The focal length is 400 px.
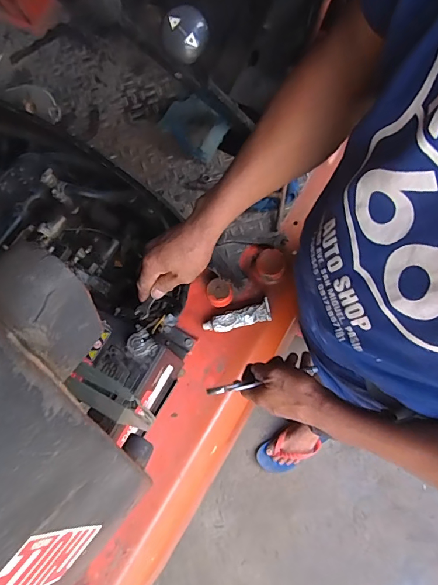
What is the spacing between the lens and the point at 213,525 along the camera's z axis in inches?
46.53

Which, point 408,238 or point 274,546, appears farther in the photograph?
point 274,546

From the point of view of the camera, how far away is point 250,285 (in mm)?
784

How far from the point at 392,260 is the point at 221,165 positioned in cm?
60.6

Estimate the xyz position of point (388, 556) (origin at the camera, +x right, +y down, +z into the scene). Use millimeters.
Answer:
(479, 747, 1127)

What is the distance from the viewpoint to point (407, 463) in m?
0.382

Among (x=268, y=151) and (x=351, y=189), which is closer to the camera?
(x=351, y=189)

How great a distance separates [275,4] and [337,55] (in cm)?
55.6

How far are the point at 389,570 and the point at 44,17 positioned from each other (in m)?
1.671

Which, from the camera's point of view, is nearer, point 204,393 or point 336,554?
point 204,393

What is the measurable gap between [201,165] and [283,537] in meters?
1.063

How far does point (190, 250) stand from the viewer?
49.7cm

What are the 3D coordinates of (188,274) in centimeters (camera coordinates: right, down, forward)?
(-4.0, -2.3, 51.8)

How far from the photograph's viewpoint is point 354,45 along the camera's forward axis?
1.112ft

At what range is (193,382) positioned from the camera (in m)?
0.747

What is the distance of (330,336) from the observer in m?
0.390

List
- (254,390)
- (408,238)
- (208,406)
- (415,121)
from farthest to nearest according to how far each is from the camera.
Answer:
(208,406) > (254,390) > (408,238) > (415,121)

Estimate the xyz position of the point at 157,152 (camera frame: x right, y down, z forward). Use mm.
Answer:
(-132, -299, 853)

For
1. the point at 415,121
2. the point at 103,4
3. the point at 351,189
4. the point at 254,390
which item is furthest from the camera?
the point at 254,390

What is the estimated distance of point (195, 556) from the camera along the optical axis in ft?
3.792

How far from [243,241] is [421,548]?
102.5 cm

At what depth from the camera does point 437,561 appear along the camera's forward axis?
1112 millimetres

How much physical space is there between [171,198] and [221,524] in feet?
3.136
